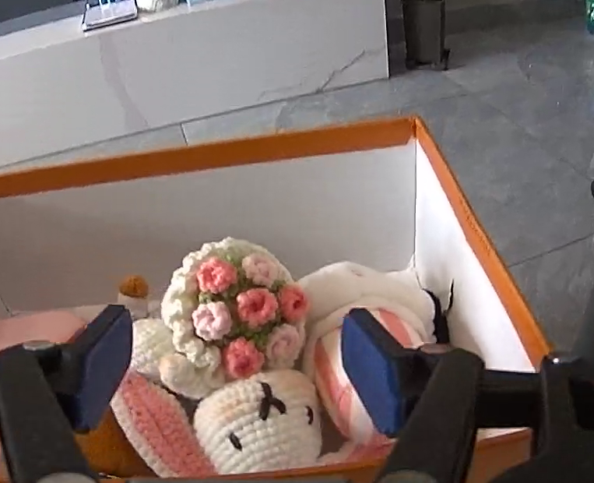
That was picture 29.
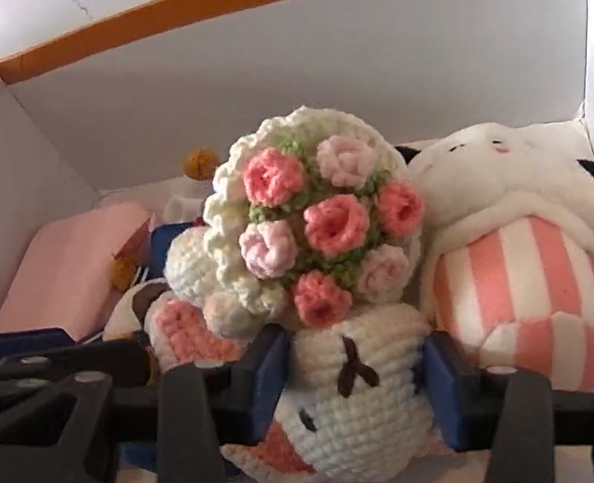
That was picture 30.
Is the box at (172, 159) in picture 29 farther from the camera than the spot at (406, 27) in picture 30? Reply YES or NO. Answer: YES
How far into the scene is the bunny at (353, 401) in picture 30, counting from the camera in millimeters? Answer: roughly 124 mm
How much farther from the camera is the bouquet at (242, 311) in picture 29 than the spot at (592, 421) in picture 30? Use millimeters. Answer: 156 mm
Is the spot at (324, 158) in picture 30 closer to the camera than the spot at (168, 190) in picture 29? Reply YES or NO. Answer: YES
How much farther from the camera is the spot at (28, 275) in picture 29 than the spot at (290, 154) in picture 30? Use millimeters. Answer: 219 mm
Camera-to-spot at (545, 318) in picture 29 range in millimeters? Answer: roughly 873 mm
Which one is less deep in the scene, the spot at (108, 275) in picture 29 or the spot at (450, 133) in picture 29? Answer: the spot at (108, 275) in picture 29
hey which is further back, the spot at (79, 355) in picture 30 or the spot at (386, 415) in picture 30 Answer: the spot at (79, 355) in picture 30
